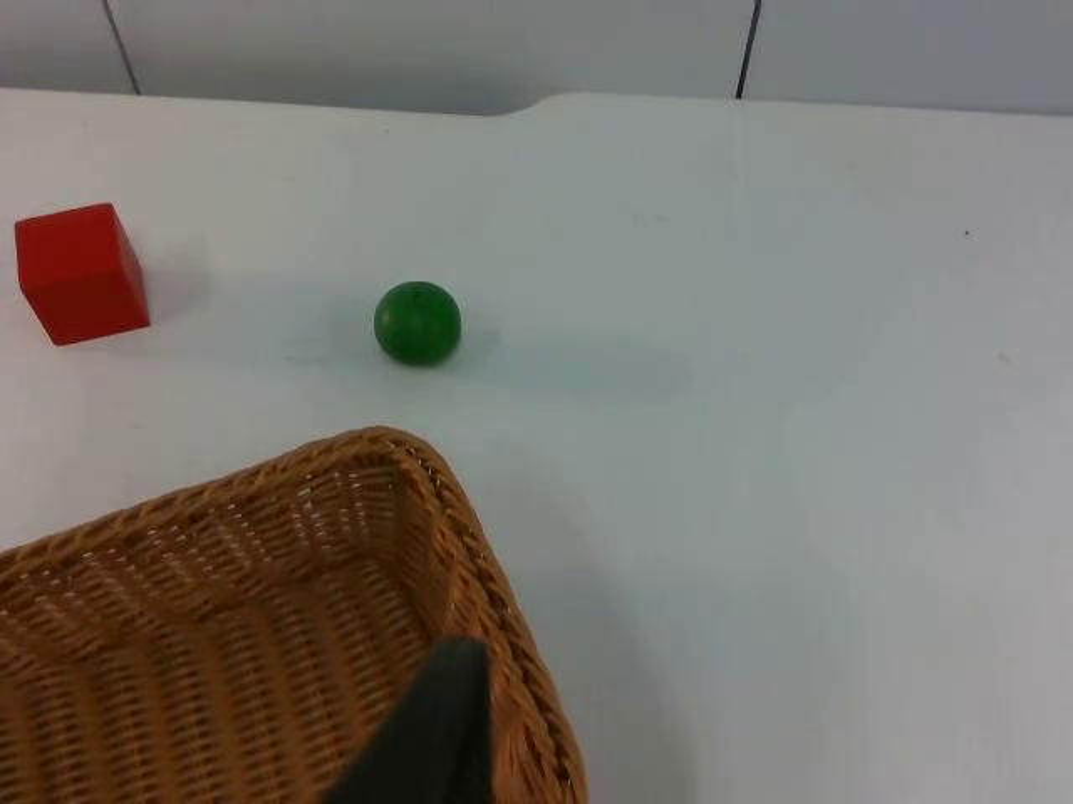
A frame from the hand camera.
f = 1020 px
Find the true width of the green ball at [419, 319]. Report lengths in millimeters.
around 43 millimeters

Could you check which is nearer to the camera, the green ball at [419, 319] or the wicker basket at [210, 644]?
the wicker basket

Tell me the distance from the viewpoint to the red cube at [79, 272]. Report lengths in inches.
around 20.1 inches

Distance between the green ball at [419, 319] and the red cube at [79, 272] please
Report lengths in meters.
around 0.169 meters

